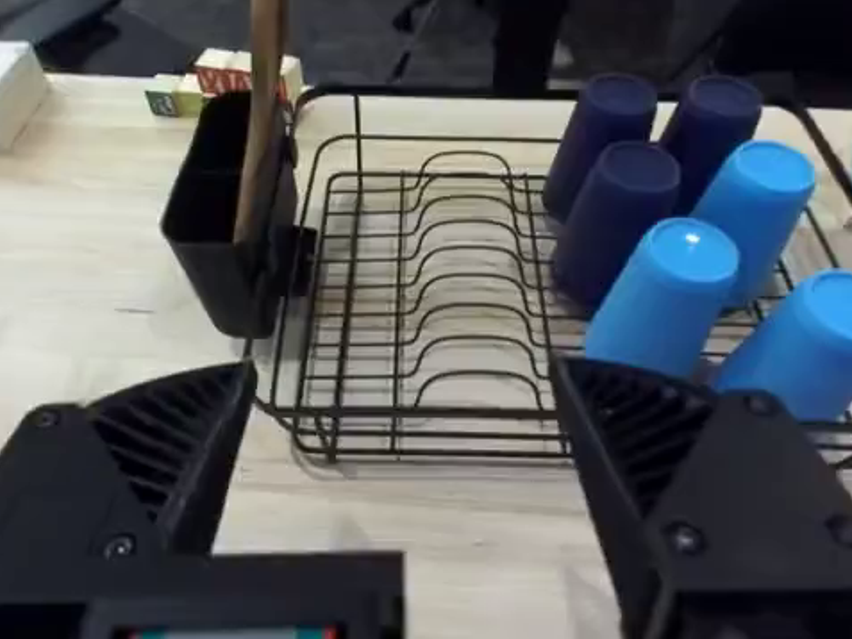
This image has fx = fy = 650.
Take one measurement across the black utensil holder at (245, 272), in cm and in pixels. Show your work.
Real span ~ 16.7 cm
Opposite edges: (207, 105), (264, 336)
Apparent span = sqrt((264 - 207)**2 + (336 - 105)**2) = 238 px
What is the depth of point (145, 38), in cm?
142.3
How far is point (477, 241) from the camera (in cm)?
54.9
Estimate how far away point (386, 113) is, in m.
0.666
